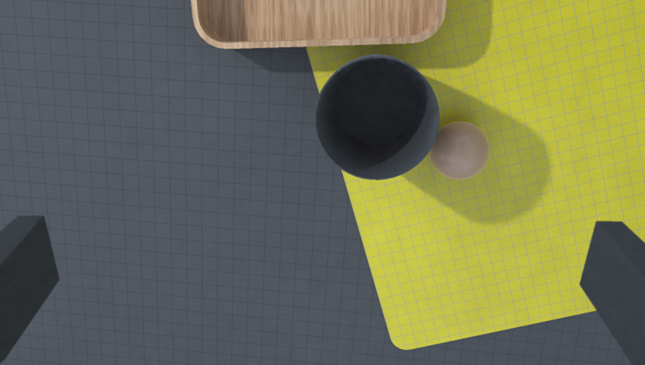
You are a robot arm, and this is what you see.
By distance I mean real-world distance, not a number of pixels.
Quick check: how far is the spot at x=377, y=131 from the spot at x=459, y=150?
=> 6 centimetres.
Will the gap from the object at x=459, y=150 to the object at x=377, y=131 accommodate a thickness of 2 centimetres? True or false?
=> False.
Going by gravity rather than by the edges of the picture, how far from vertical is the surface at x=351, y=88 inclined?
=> 90 deg.
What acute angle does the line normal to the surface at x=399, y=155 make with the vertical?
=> 85 deg.
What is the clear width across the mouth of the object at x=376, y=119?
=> 7 centimetres.
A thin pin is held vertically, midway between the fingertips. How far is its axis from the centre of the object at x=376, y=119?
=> 2 centimetres.
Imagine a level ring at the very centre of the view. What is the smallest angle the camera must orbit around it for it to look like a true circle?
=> 17 deg.
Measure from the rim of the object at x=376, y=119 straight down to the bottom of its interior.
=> 7 centimetres.
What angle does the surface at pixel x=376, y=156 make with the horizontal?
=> 83 deg.
